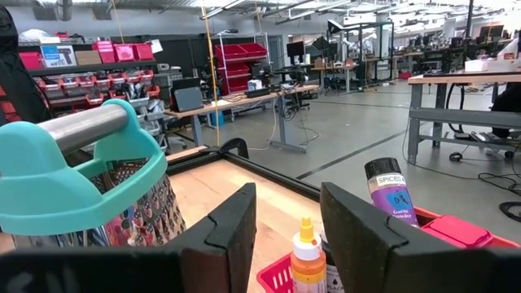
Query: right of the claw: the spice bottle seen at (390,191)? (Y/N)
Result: Y
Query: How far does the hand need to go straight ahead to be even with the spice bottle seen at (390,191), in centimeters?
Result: around 19.4 cm
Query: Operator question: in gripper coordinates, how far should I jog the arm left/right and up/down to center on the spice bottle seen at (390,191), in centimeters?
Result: 15.1 cm right, 11.2 cm down
